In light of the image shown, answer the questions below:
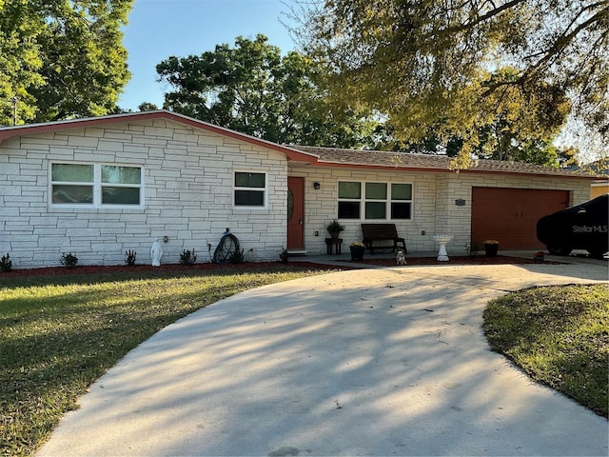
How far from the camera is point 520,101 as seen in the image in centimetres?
995

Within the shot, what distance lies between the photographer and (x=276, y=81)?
2777 cm

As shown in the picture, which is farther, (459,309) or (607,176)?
(607,176)

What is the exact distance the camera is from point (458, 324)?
17.5 ft

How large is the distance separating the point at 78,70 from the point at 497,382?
24414 mm

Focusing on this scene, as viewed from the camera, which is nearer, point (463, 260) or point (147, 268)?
point (147, 268)

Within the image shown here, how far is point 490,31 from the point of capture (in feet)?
27.2

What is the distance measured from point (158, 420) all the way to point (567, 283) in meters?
7.98

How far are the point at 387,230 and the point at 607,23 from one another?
788 cm

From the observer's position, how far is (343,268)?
10289 mm

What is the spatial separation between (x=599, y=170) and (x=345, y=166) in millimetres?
6920

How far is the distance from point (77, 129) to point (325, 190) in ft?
22.8

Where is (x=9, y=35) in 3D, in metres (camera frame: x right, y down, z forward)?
(-11.44, -7.49, 16.89)

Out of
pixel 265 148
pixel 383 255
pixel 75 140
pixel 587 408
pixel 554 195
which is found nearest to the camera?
pixel 587 408

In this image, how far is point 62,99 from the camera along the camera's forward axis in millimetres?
22812

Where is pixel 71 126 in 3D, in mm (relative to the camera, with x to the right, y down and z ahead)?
(-4971, -2186, 9289)

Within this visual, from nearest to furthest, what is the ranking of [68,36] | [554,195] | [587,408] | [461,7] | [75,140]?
[587,408], [461,7], [75,140], [554,195], [68,36]

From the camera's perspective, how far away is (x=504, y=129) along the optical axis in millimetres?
11641

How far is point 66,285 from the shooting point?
25.1ft

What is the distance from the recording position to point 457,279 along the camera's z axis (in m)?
8.72

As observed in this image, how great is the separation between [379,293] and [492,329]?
2.31 m

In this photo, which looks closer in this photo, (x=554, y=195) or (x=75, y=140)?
(x=75, y=140)

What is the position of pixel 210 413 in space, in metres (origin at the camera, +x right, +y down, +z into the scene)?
(-0.64, 1.27, 2.97)
